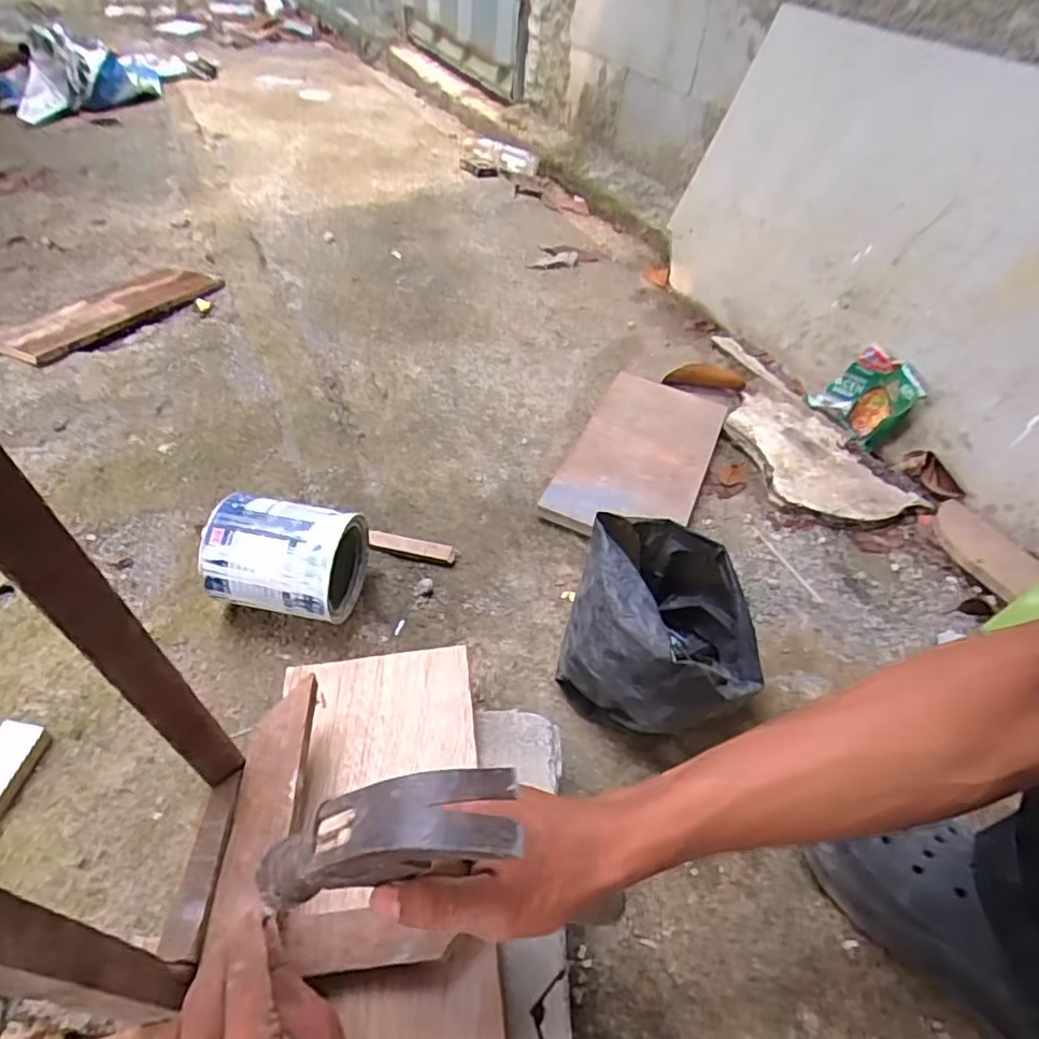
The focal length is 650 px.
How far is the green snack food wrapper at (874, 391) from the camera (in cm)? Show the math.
Edges: (914, 369), (853, 436)
Physical size ≈ 13.3 cm
Size in pixels = √((914 - 853)² + (436 - 369)²) = 91 px
Distance from the camera = focal length × physical size / size in pixels = 650 × 13.3 / 91 = 95.0 cm
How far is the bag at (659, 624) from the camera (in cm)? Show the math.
Edges: (659, 519), (659, 735)
Physical size ≈ 20.3 cm
Size in pixels = 735 - 519 = 216 px
Distance from the camera = focal length × physical size / size in pixels = 650 × 20.3 / 216 = 61.1 cm
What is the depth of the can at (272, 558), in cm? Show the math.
Edges: (199, 542), (366, 572)
Physical size ≈ 16.9 cm
Size in pixels = √((366 - 199)² + (572 - 542)²) = 170 px
Distance from the camera = focal length × physical size / size in pixels = 650 × 16.9 / 170 = 64.6 cm
